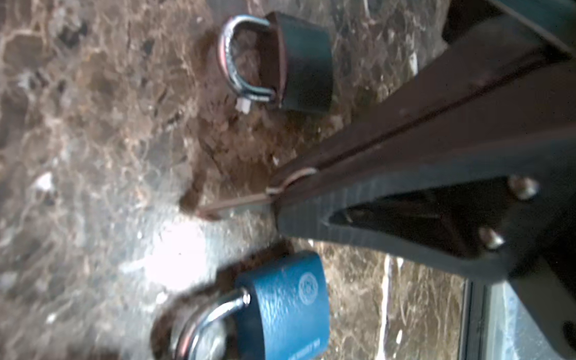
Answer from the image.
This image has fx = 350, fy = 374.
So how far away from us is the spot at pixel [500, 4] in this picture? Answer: 11.2 cm
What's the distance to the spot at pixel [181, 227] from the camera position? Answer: 10.5 cm
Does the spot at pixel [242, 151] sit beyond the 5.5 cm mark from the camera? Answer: yep
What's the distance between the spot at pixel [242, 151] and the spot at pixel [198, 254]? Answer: 3.7 cm
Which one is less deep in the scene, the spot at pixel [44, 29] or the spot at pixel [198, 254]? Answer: the spot at pixel [44, 29]
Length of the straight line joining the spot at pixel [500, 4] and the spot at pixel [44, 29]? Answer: 12.5 cm
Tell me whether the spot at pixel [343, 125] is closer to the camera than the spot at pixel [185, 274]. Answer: nope
